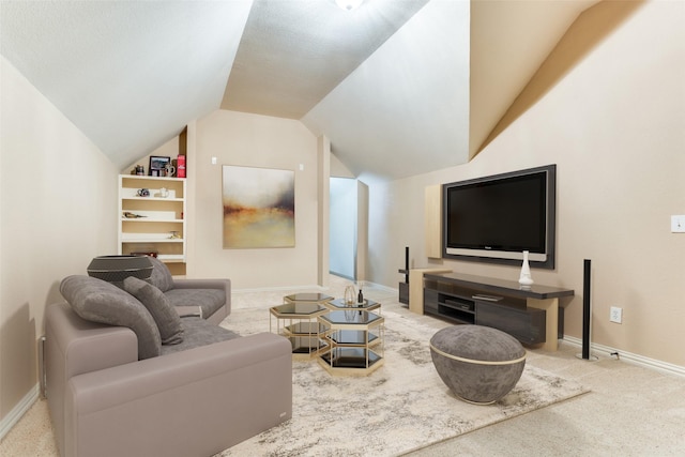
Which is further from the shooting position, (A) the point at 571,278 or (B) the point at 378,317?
(A) the point at 571,278

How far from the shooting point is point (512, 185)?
400 cm

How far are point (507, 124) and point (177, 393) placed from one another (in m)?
4.07

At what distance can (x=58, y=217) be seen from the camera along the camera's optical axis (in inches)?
103

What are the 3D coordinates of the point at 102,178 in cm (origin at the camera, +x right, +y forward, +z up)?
(-268, 407, 56)

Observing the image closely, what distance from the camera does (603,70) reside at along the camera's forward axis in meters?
3.15

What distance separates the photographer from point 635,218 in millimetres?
2943

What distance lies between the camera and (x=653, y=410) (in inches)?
85.8

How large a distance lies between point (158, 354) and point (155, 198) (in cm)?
402

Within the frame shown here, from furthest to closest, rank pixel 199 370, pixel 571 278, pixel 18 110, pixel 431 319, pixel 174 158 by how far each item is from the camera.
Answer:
pixel 174 158, pixel 431 319, pixel 571 278, pixel 18 110, pixel 199 370

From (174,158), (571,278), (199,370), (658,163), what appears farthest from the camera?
(174,158)

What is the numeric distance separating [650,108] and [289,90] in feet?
13.7

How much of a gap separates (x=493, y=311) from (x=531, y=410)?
1541 mm

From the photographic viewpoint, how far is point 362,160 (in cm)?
652

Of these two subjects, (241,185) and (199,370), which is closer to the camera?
(199,370)

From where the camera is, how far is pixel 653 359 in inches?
111

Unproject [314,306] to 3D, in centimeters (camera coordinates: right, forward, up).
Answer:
(-25, 326, -70)

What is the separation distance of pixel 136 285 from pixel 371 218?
17.6ft

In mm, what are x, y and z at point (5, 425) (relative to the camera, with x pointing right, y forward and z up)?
(-1718, 1860, -1005)

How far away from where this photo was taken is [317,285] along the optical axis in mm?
6820

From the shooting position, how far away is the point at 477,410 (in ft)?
7.04

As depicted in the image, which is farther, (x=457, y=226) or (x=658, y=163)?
(x=457, y=226)

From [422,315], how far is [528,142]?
7.79 ft
